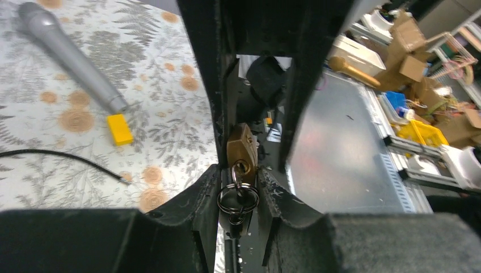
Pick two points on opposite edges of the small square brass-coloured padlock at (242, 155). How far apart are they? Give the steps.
Physical size ~ 3.2 cm
Edge pixels: (242, 123), (242, 178)
Apparent size = 178 - 123 = 55 px
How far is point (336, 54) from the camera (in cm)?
83.0
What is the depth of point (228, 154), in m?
0.126
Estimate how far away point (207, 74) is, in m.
0.115
